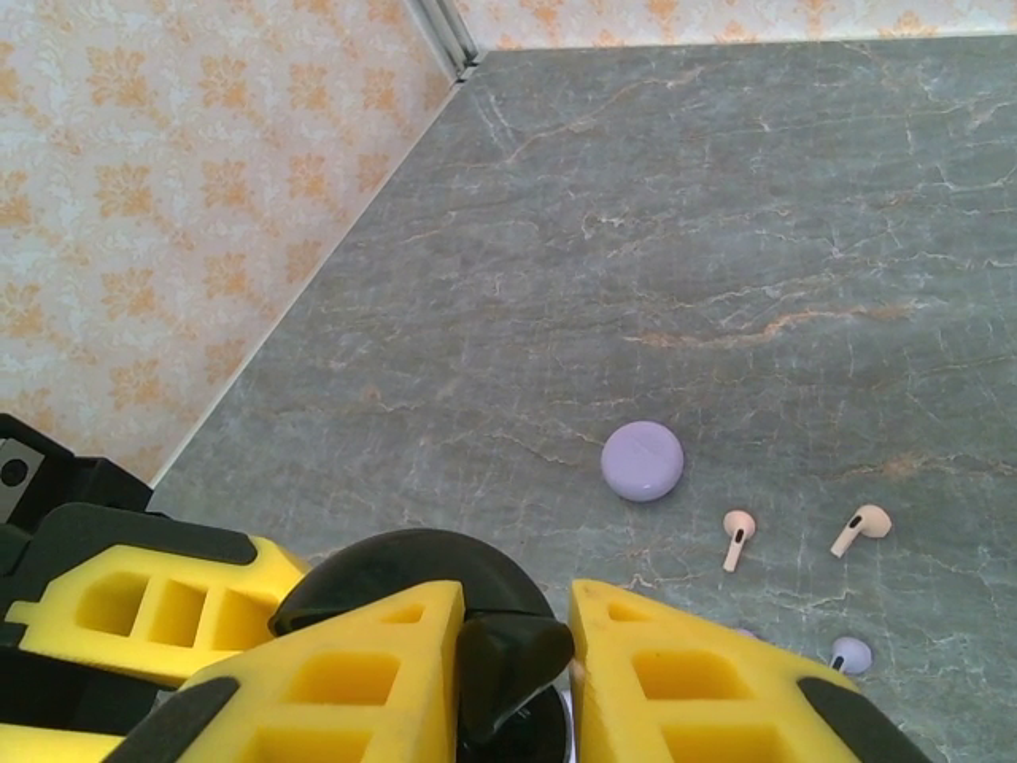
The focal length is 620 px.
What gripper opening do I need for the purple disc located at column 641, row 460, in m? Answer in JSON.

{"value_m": 0.048}

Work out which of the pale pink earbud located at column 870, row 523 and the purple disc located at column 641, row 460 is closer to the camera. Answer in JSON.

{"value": "pale pink earbud"}

